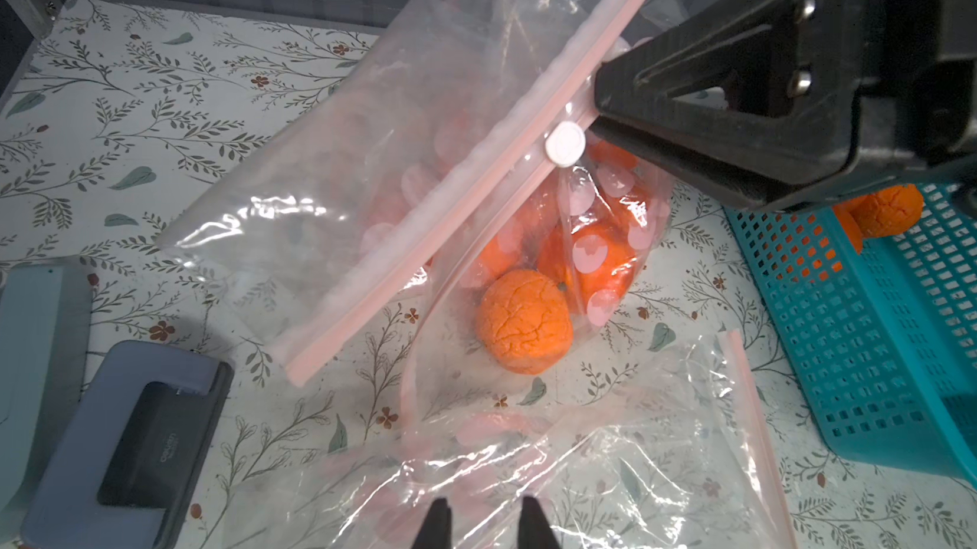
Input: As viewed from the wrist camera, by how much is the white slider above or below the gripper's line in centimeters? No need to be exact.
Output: up: 7 cm
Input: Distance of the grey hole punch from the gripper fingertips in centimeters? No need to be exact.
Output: 24 cm
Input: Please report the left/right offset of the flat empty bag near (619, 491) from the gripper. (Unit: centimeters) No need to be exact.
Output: right: 10 cm
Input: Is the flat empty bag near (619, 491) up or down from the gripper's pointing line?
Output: down
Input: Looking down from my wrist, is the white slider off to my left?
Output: no
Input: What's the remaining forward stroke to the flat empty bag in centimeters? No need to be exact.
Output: 13 cm
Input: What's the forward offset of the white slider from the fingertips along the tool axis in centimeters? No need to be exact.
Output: 8 cm
